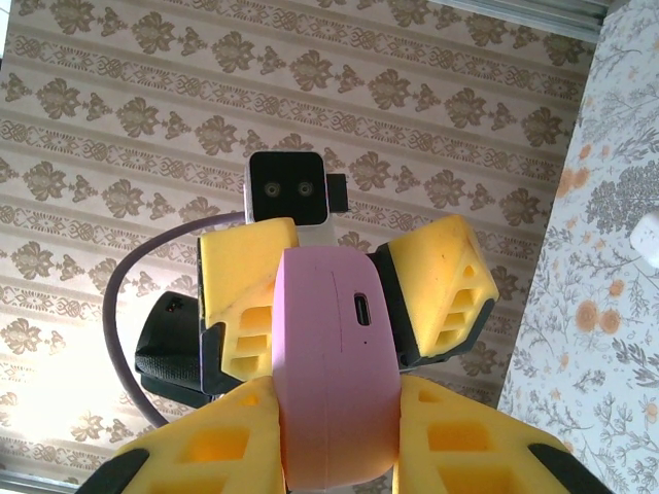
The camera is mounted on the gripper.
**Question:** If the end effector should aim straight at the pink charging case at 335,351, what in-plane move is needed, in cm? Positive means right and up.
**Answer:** (0, 2)

